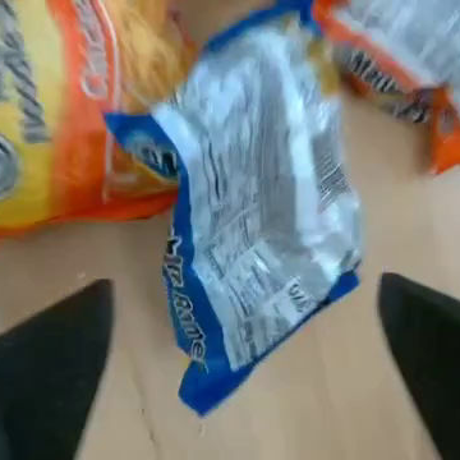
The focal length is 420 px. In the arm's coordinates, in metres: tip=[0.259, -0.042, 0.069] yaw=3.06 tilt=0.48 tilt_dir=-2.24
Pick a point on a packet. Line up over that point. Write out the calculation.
Packet: at (257, 68)
Spot straight below the gripper: (177, 278)
Gap right in the picture ≈ 0.011 m
Gap up in the picture ≈ 0.072 m
Picture right, in the arm's axes = (cos(yaw), sin(yaw)) = (cos(3.06), sin(3.06)) = (-0.997, 0.082)
Picture up, in the arm's axes = (-sin(yaw), cos(yaw)) = (-0.082, -0.997)
Move = gap right × picture right + gap up × picture up = 0.011 × (-0.997, 0.082) + 0.072 × (-0.082, -0.997) = (-0.017, -0.071) m
Target = tip + move = (0.259, -0.042) + (-0.017, -0.071) = (0.242, -0.113) m
Distance to move = √((-0.017)² + (-0.071)²) = 0.073 m
Lined up already (within 0.02 m)? 0.073 ≥ 0.02, so no
